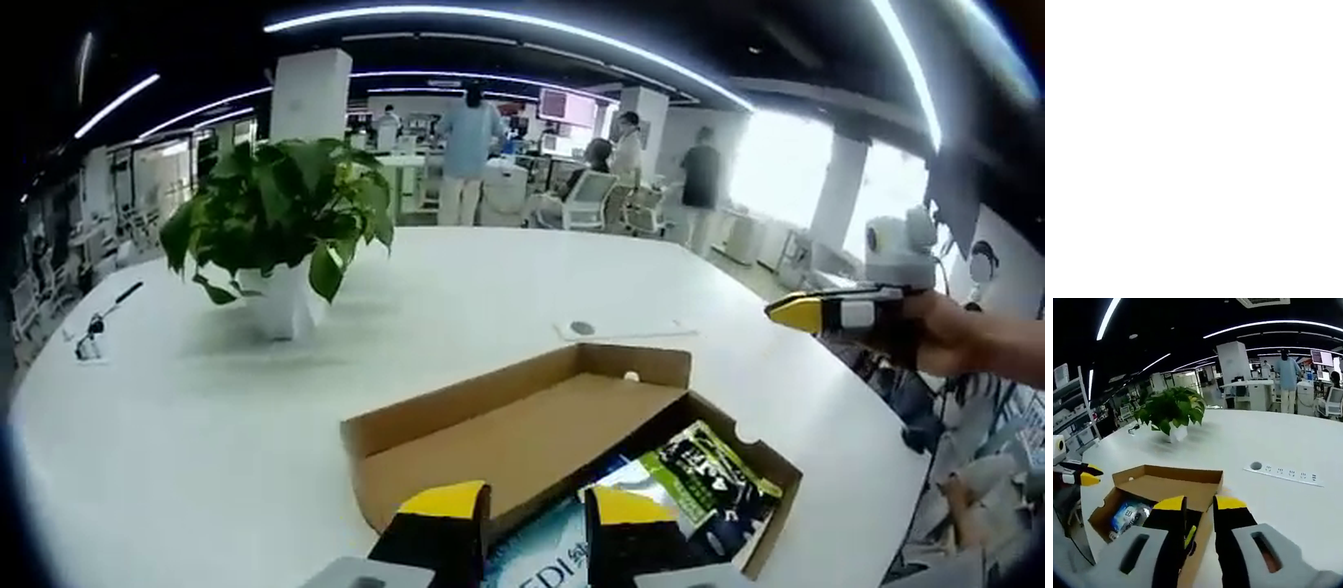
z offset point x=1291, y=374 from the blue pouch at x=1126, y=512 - 4.1 feet
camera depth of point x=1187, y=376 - 17.5 feet
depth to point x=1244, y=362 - 13.1 feet
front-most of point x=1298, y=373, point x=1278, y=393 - point x=1298, y=373
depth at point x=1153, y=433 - 3.0 feet
